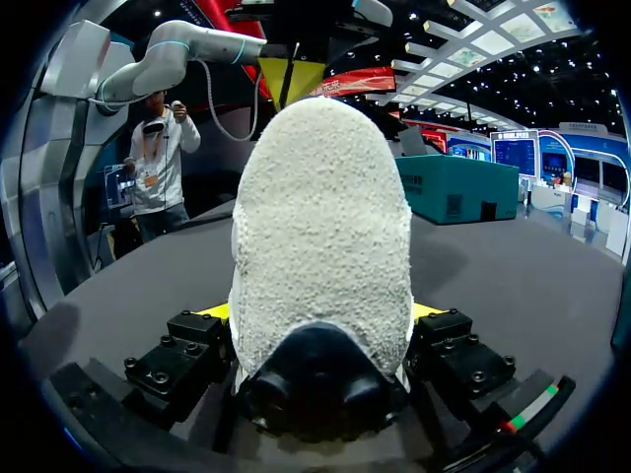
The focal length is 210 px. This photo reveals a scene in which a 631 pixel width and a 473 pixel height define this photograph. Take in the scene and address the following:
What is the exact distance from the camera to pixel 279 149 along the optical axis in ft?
0.20

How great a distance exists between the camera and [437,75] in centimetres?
439.8

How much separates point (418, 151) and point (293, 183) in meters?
0.87

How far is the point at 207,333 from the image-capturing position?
62mm

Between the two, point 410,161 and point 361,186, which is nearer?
point 361,186

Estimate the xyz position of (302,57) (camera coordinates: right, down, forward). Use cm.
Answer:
(-1.2, -10.9, 10.2)

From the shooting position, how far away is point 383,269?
61mm

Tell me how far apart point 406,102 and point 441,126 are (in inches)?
55.90

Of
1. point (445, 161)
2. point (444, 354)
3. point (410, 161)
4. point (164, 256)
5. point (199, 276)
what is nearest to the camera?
point (444, 354)

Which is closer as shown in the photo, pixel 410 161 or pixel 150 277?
pixel 150 277

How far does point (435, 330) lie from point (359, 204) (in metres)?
0.06

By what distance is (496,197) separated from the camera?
14.18 inches

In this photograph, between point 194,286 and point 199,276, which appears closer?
point 194,286

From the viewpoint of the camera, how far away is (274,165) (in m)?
0.06

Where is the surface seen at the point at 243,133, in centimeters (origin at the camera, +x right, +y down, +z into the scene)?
(-98.7, -119.6, 236.5)

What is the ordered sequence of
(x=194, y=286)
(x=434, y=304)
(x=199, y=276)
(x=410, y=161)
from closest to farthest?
1. (x=434, y=304)
2. (x=194, y=286)
3. (x=199, y=276)
4. (x=410, y=161)

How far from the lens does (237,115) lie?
230.9 centimetres

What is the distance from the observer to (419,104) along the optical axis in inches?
218.36

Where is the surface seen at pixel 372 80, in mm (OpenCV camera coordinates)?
(1466, -4129, 4711)

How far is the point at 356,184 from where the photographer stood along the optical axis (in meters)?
0.06

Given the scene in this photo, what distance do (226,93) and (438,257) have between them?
4.33 meters

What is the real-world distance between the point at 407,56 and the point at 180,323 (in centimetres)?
676.1

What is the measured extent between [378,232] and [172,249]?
36.9 cm
